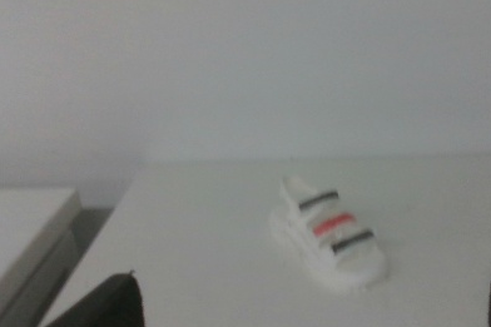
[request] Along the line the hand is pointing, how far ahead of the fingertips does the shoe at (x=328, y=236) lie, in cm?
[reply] 28.4
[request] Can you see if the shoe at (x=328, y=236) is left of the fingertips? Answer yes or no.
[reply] No.
